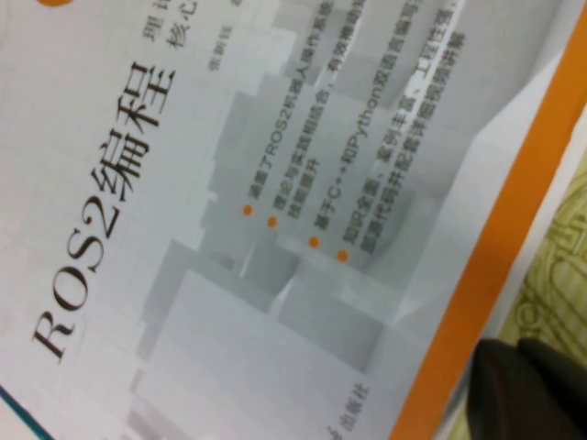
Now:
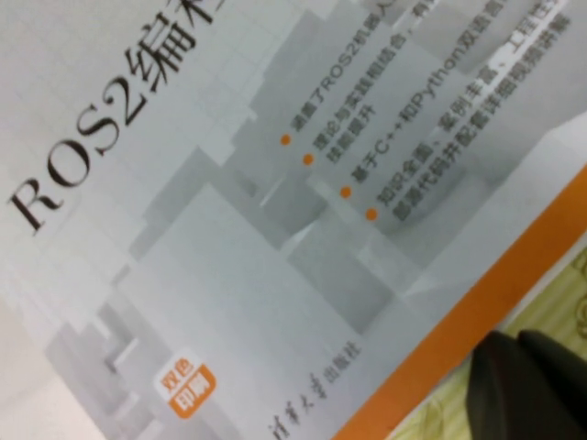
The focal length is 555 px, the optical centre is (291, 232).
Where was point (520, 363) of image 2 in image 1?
on the gripper
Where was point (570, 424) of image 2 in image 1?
on the gripper
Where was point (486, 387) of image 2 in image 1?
on the gripper
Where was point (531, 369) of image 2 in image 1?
on the gripper
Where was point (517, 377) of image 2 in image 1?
on the gripper
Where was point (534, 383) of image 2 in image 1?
on the gripper
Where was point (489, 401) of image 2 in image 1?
on the gripper
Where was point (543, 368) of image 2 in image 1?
on the gripper
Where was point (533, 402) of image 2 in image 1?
on the gripper
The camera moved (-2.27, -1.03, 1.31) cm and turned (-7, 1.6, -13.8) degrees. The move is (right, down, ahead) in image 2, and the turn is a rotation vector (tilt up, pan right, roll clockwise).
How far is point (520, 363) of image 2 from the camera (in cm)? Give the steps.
Match in image 1: it moves with the camera, so can't triangulate
Estimated depth ≈ 10.1 cm
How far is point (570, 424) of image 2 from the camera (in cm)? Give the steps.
Match in image 1: it moves with the camera, so can't triangulate
Estimated depth ≈ 8.2 cm
